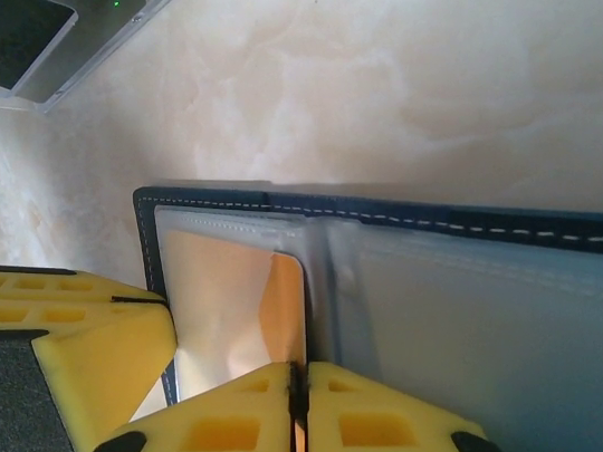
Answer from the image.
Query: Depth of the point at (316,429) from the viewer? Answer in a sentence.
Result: The point at (316,429) sits 65 millimeters from the camera.
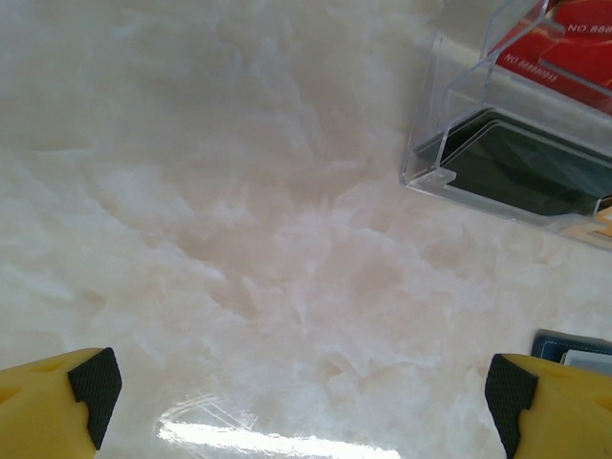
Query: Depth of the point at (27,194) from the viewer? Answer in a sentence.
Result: The point at (27,194) sits 162 millimeters from the camera.
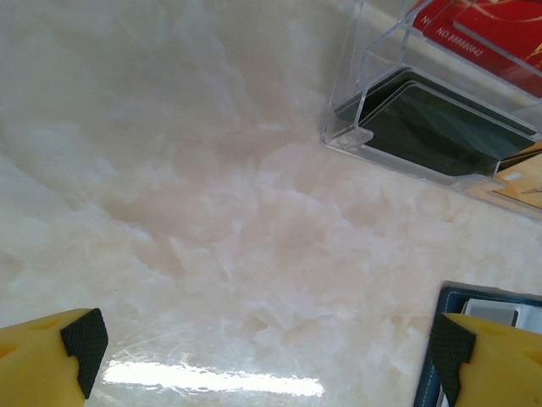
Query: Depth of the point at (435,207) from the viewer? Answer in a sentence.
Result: The point at (435,207) sits 218 millimeters from the camera.
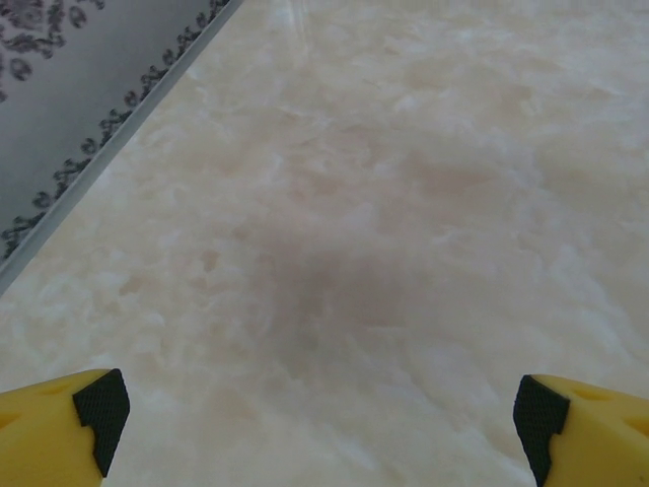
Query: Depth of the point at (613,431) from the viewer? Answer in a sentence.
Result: The point at (613,431) sits 65 millimeters from the camera.
